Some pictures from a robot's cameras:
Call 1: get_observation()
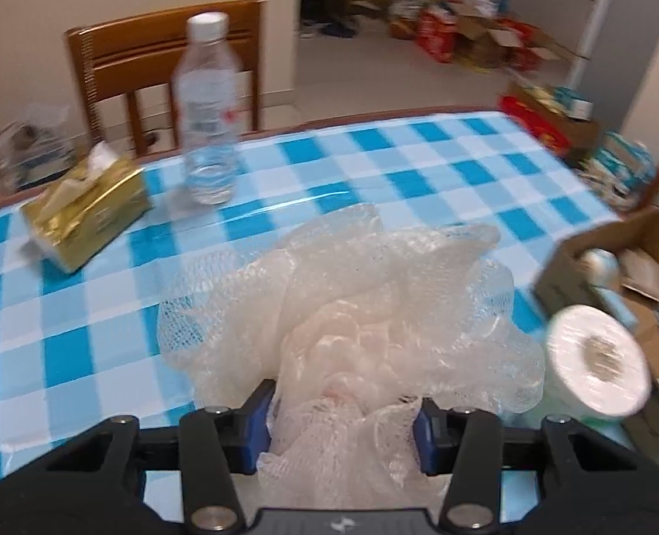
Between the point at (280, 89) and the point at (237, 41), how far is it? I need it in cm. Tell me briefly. ~142.3 centimetres
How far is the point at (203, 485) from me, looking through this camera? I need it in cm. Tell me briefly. Its depth is about 6.5 centimetres.
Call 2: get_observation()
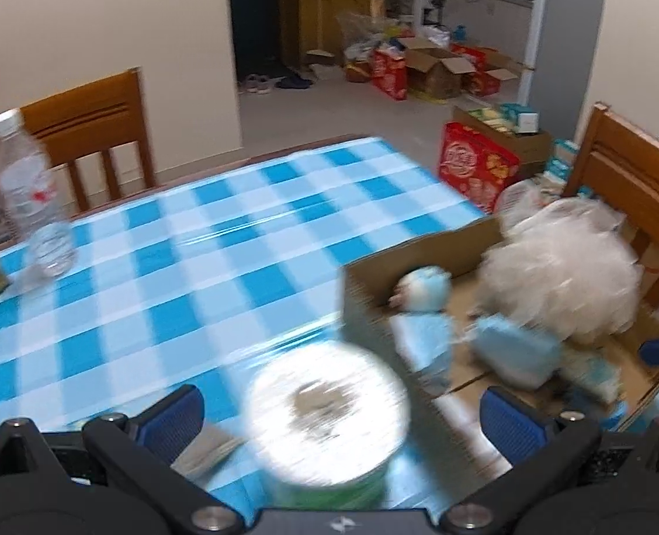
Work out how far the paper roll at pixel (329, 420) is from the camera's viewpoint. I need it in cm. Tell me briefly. I'd say 24.5 centimetres.
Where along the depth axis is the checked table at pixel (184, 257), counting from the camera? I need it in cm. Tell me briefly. Close to 50.6 centimetres.
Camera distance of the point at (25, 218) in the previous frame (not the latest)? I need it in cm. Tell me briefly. 39.0 centimetres, roughly.
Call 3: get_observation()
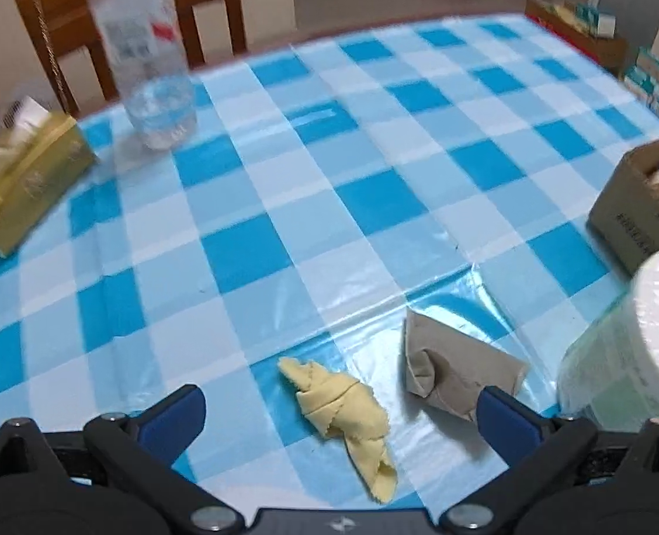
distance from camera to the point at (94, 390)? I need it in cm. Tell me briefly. About 24.9 centimetres.
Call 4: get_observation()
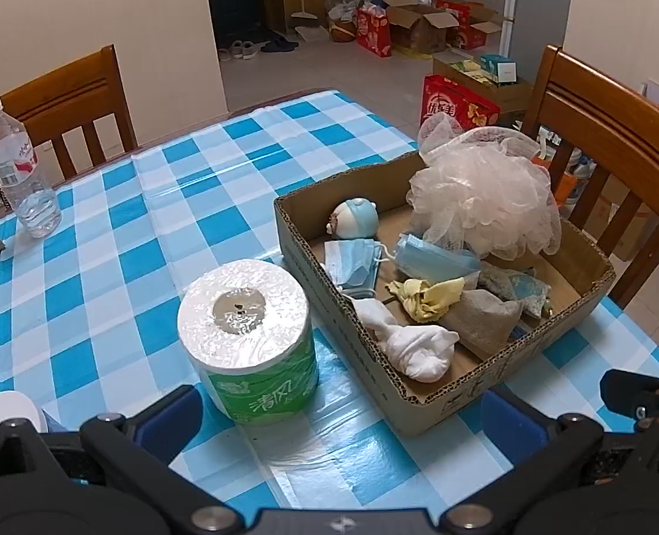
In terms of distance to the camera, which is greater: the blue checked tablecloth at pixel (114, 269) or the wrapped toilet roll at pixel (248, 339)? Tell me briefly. It would be the blue checked tablecloth.
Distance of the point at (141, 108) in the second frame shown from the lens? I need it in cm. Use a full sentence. The point at (141, 108) in the second frame shown sits about 80.3 centimetres away.
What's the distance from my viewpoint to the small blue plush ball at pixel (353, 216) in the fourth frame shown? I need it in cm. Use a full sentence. The small blue plush ball at pixel (353, 216) in the fourth frame shown sits about 43.7 centimetres away.
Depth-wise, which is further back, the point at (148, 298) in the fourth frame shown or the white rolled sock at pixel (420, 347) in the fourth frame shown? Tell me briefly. That's the point at (148, 298) in the fourth frame shown.
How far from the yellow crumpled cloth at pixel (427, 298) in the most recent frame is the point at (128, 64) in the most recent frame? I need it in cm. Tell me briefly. 199.8 centimetres or so.
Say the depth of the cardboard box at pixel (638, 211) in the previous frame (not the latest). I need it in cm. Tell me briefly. Somewhere near 25.4 centimetres.
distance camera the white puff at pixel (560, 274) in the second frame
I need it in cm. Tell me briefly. It's 30.1 centimetres away.
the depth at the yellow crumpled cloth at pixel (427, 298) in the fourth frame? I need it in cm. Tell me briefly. Roughly 37.2 centimetres from the viewpoint.
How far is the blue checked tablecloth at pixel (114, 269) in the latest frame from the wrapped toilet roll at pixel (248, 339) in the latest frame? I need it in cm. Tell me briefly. Roughly 28.3 centimetres.
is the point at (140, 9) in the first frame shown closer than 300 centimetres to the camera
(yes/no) Yes
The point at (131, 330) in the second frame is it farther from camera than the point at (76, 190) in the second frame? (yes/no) No
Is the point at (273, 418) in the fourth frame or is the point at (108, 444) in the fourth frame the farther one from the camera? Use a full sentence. It would be the point at (273, 418) in the fourth frame.
